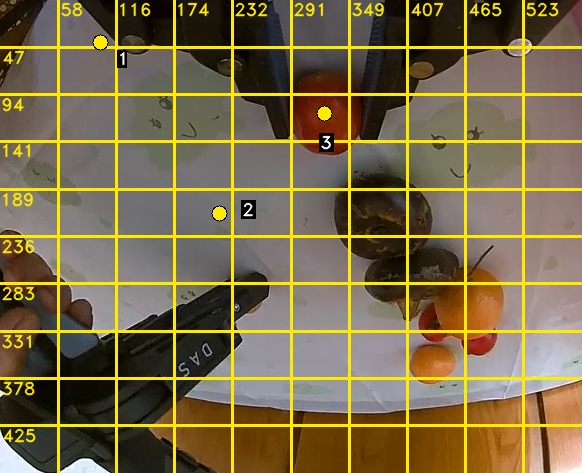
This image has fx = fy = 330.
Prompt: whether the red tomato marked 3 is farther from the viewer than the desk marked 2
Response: No.

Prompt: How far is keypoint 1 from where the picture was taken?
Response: 11.3 centimetres.

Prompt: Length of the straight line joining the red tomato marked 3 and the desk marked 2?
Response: 10.0 centimetres.

